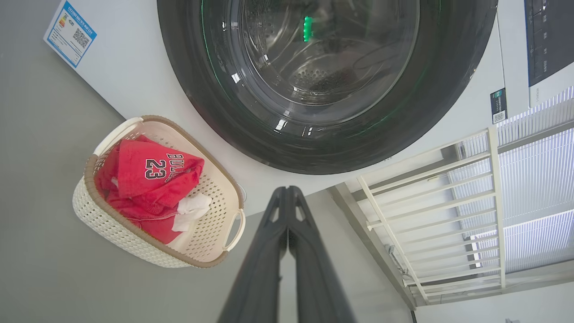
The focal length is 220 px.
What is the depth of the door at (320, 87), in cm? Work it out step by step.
True size ~ 47.3 cm
Endpoints: (181, 87), (466, 87)
Apparent size = 466 - 181 = 285 px
Depth = focal length * true size / apparent size = 220 * 47.3 / 285 = 36.5 cm
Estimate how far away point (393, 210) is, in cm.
170.9
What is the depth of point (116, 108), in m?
0.50
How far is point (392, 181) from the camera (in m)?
1.61
